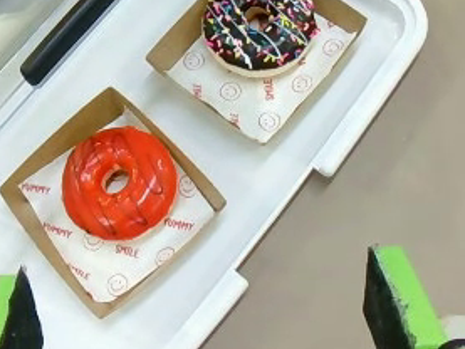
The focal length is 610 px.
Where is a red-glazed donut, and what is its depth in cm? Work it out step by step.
Pixel: (121, 213)
Endpoints: (62, 184), (177, 184)
Span in the image = 177 − 62 = 115 px
Physical span ≈ 9.1 cm
Depth = focal length × physical span ÷ span in the image = 610 × 9.1 ÷ 115 = 48.3 cm
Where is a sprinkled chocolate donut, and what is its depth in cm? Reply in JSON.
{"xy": [259, 24], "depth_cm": 49.7}
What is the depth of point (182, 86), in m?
0.503
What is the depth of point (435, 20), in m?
0.511
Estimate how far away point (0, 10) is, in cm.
37.2
